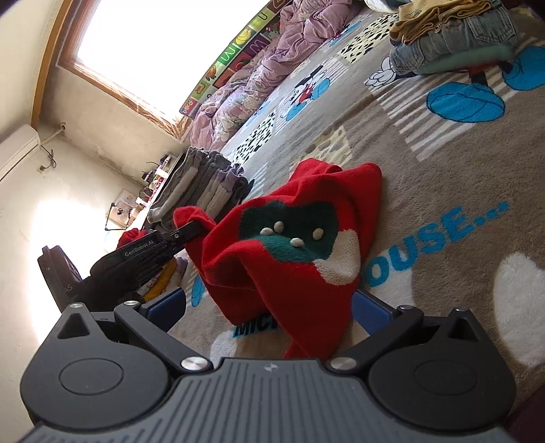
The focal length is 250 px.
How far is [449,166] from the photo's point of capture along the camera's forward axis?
0.20m

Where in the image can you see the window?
(153, 44)

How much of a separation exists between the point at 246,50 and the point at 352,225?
1701mm

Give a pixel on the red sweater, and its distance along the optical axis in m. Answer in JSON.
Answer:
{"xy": [300, 252], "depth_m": 0.227}

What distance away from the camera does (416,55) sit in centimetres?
24.9

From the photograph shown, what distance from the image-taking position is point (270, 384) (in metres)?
0.05

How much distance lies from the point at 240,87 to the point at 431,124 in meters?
1.46

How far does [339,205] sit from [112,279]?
0.22m

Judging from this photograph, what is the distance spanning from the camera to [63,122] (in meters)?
1.79

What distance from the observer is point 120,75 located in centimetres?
156.2

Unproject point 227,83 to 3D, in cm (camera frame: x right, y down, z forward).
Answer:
(-28.7, -100.0, 151.3)

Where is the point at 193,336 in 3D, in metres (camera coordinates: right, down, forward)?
(-0.149, 0.209, 0.454)

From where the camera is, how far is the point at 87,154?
2045 mm

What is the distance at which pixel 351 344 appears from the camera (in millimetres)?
200

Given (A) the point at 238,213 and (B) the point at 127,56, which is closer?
(A) the point at 238,213

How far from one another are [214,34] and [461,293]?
1981 millimetres

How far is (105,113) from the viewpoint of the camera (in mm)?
1765

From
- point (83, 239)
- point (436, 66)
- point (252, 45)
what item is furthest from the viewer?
point (83, 239)

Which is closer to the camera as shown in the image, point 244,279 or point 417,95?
point 244,279

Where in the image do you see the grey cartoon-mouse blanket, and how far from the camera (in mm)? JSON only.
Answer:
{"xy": [460, 177], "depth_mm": 182}
